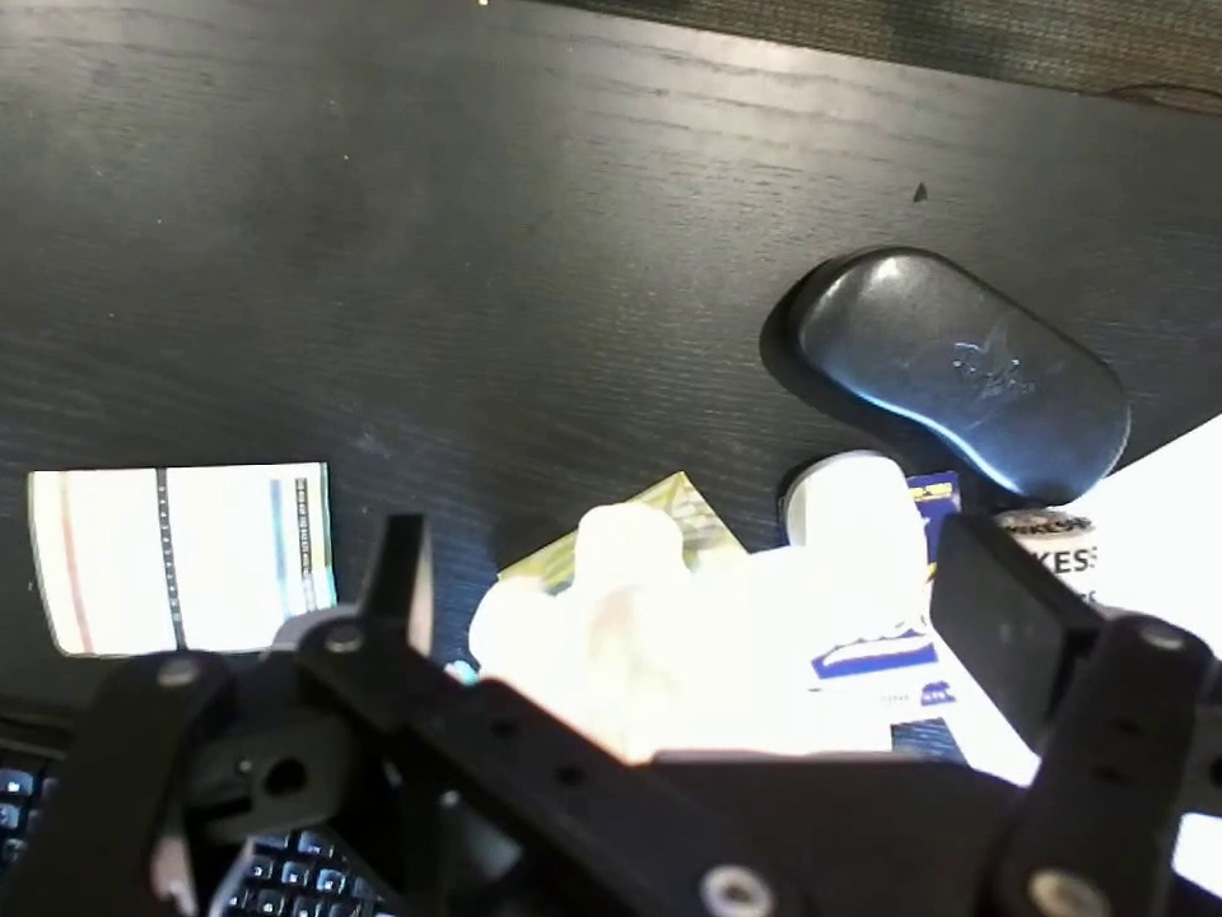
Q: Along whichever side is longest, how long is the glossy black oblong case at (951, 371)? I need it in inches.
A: Estimated 6.6 in.
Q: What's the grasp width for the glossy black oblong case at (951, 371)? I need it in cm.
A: 6.6 cm wide.
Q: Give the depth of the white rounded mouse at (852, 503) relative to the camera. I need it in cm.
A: 45.7 cm from the camera.
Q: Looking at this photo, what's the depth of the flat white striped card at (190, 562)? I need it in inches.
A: The camera is 18.9 in from the flat white striped card at (190, 562).
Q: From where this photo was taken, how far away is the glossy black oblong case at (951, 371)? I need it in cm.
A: Maybe 42.5 cm.
